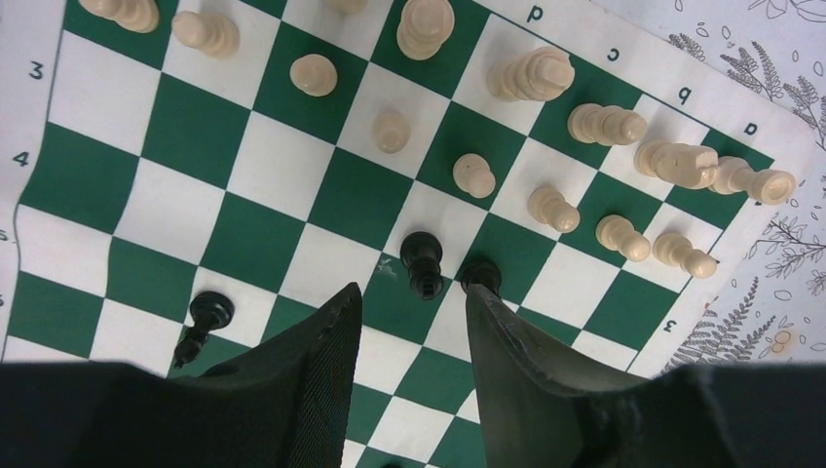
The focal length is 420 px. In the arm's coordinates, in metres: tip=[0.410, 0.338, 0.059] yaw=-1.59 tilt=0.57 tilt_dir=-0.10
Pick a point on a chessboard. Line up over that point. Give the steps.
Chessboard: at (196, 179)
Going straight down, the gripper lands at: (412, 266)
Offset right in the image: about -0.092 m
Offset up in the image: about 0.032 m
Image right, in the arm's axes = (cos(yaw), sin(yaw)) = (cos(-1.59), sin(-1.59)) = (-0.019, -1.000)
Image up, in the arm's axes = (-sin(yaw), cos(yaw)) = (1.000, -0.019)
Move = offset right * image right + offset up * image up = -0.092 * (-0.019, -1.000) + 0.032 * (1.000, -0.019) = (0.034, 0.091) m
Target = tip + move = (0.410, 0.338) + (0.034, 0.091) = (0.444, 0.429) m
Length of the move = sqrt(0.034^2 + 0.091^2) = 0.097 m
Lined up already (within 0.02 m)? 0.097 >= 0.02, so no
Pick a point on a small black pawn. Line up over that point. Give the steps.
Small black pawn: at (210, 306)
Going straight down, the gripper lands at: (412, 266)
Offset right in the image: about -0.092 m
Offset up in the image: about -0.025 m
Image right, in the arm's axes = (cos(yaw), sin(yaw)) = (cos(-1.59), sin(-1.59)) = (-0.019, -1.000)
Image up, in the arm's axes = (-sin(yaw), cos(yaw)) = (1.000, -0.019)
Move = offset right * image right + offset up * image up = -0.092 * (-0.019, -1.000) + (-0.025) * (1.000, -0.019) = (-0.023, 0.092) m
Target = tip + move = (0.410, 0.338) + (-0.023, 0.092) = (0.387, 0.430) m
Length of the move = sqrt((-0.023)^2 + 0.092^2) = 0.095 m
Lined up already (within 0.02 m)? 0.095 >= 0.02, so no
